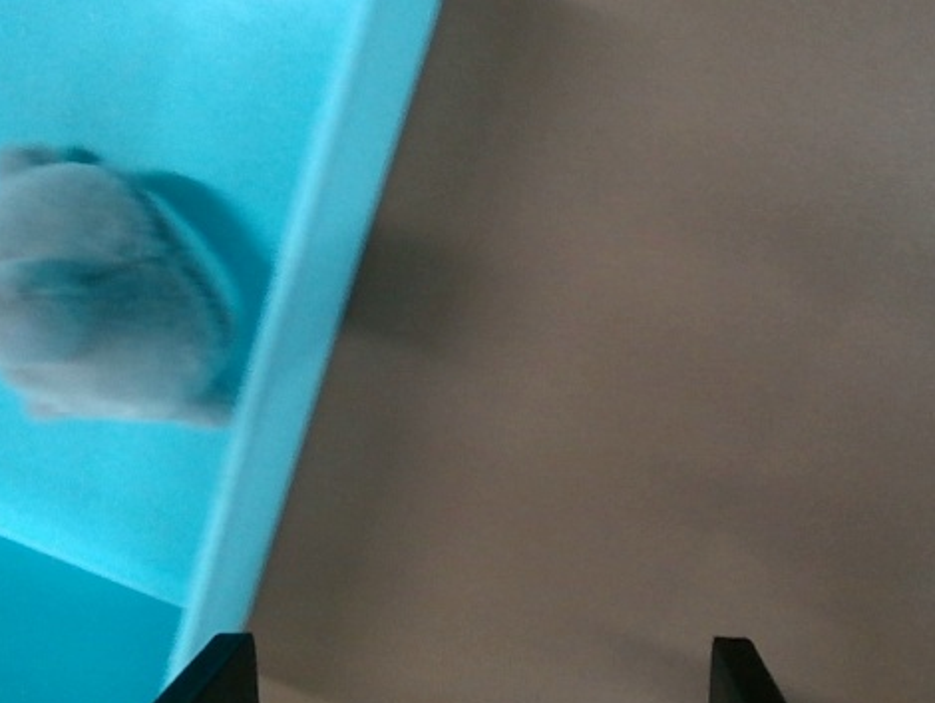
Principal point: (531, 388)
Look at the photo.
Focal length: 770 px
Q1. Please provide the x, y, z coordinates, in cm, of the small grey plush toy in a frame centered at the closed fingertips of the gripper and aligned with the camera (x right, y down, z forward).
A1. -12.4, -8.9, 7.0

